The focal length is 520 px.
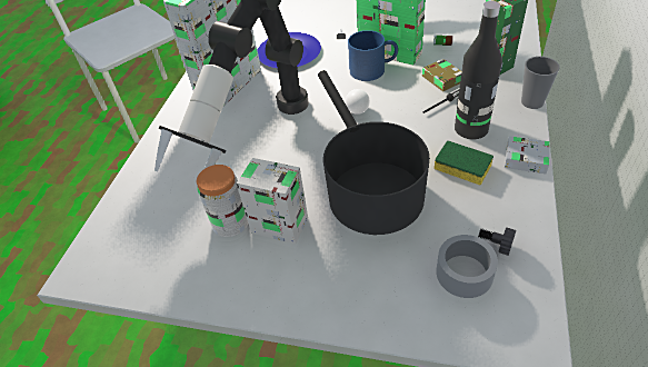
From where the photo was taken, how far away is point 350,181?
1086 millimetres

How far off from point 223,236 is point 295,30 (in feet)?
2.48

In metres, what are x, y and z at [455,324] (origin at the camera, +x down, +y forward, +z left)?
(0.232, 0.854, -0.217)

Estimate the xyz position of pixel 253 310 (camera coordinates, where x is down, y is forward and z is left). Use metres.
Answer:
(0.221, 0.904, 0.122)

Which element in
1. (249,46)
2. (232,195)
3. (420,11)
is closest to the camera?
(232,195)

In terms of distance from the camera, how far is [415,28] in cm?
127.5

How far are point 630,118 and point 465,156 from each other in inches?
16.08

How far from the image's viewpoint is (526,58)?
1336mm

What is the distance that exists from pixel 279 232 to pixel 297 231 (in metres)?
0.03

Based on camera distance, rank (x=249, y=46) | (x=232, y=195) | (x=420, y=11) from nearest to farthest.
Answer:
(x=232, y=195)
(x=249, y=46)
(x=420, y=11)

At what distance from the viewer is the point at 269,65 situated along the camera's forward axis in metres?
1.38

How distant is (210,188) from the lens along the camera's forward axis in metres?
0.92

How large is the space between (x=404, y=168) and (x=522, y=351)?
43.5cm

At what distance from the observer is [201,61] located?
117.8cm

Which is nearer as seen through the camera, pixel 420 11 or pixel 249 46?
pixel 249 46

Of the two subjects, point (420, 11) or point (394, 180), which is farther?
point (420, 11)

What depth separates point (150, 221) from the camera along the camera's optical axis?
106.3cm

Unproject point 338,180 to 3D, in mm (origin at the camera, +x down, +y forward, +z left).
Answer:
(-6, 1091, -30)

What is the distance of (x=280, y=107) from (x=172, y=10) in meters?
0.32

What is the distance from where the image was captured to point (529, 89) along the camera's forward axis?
3.819 ft

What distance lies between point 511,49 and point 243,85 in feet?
2.22

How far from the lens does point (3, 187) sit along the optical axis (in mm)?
2520
